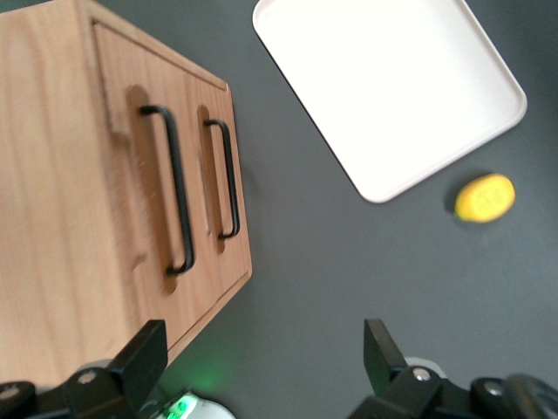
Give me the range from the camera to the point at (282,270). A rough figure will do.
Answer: Somewhere near 60 centimeters.
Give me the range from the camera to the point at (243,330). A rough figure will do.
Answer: Somewhere near 64 centimeters.
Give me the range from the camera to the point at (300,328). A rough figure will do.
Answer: Somewhere near 61 centimeters.
